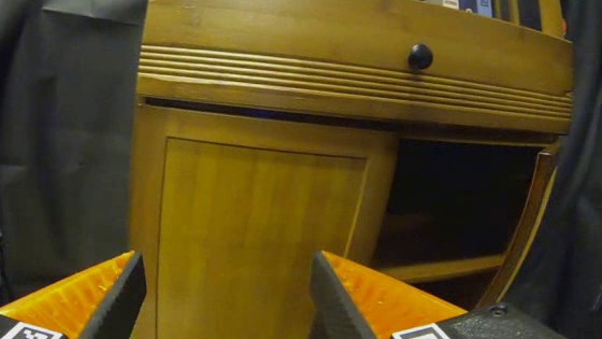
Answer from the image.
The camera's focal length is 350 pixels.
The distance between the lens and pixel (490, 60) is 12.8 in.
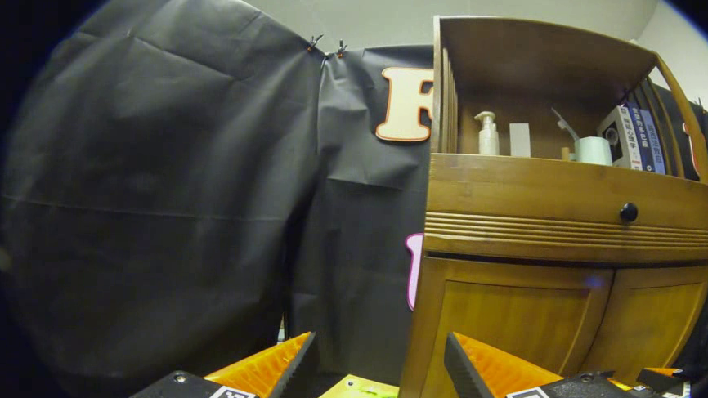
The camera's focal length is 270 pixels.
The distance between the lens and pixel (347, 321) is 27.2 in.
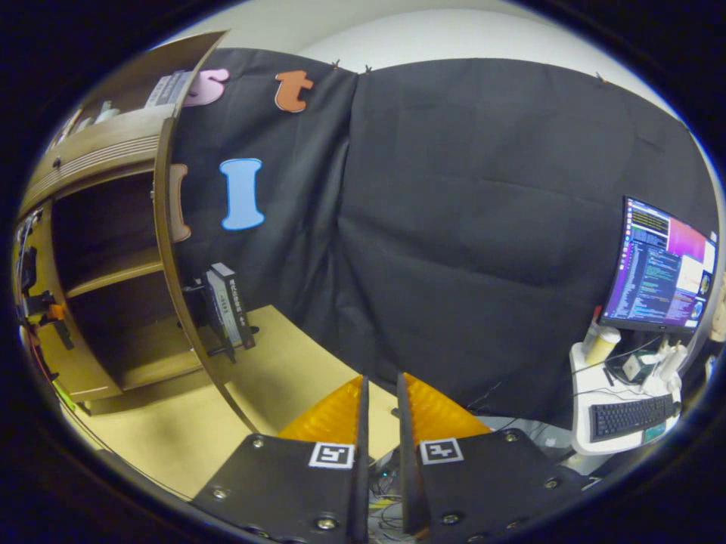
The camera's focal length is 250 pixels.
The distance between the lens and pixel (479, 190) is 25.2 in.
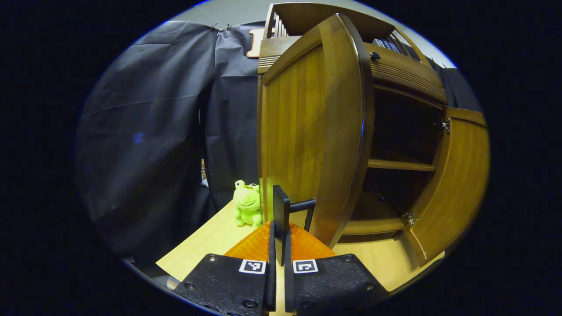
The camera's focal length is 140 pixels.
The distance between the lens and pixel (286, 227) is 4.5 in.
